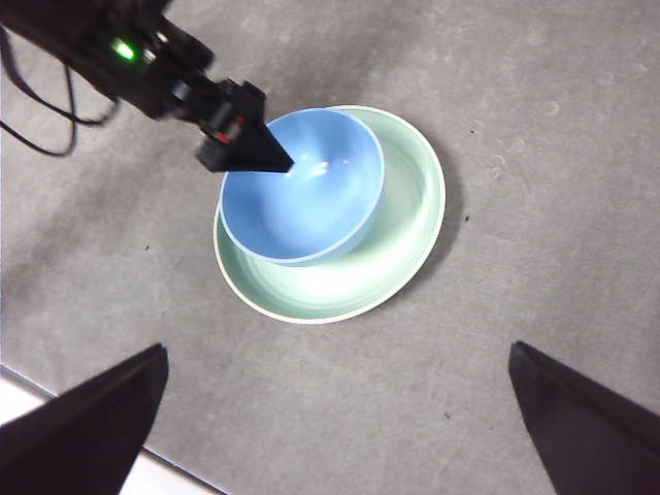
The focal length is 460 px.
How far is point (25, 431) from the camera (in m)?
0.080
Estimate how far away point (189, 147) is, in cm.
48.9
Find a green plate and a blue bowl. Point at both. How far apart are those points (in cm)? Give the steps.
Green plate: pixel (333, 291), depth ≈ 37.2 cm
Blue bowl: pixel (303, 217), depth ≈ 40.7 cm
Difference across the image ≈ 6.7 cm
Depth difference = 40.7 - 37.2 = 3.5 cm
Distance = √(difference across the image² + depth difference²) = √(6.7² + 3.5²) = 7.6 cm
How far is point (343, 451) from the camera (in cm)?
32.7
